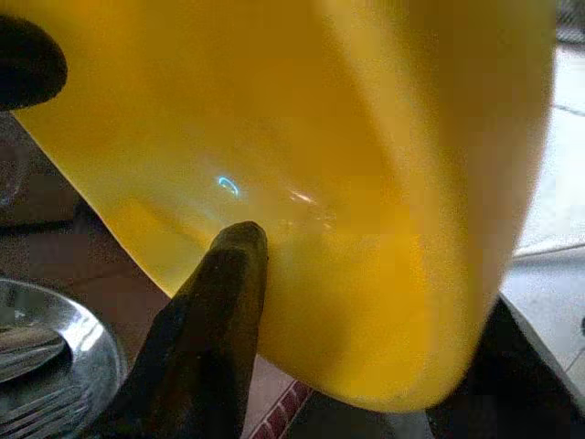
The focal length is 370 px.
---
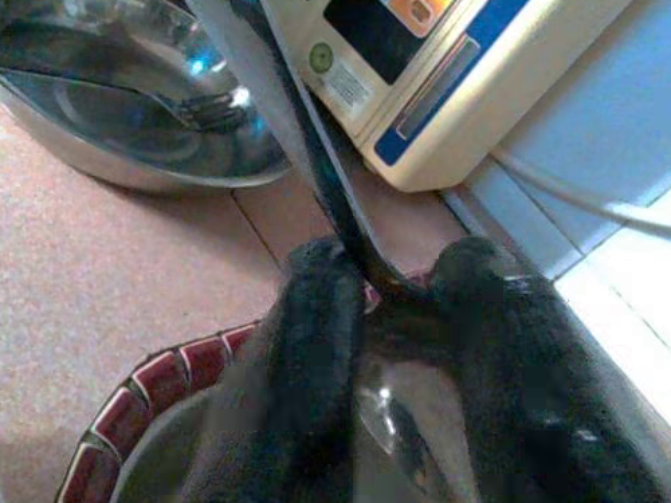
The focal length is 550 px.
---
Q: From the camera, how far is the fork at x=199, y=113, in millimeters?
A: Roughly 279mm.
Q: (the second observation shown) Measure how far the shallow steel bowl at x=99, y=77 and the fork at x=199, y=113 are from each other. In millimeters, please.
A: The distance is about 49mm.
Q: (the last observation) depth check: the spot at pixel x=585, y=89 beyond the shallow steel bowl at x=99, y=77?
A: yep
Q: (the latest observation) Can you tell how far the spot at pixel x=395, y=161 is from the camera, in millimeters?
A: Estimated at 320mm.
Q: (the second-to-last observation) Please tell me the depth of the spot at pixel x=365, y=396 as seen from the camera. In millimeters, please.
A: Estimated at 65mm.
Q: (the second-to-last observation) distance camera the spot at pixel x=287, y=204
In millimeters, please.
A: 122mm.
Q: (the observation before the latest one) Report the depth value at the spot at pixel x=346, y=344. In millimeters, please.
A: 77mm or so.
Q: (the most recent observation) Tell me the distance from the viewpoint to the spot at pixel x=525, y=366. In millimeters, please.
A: Somewhere near 62mm.
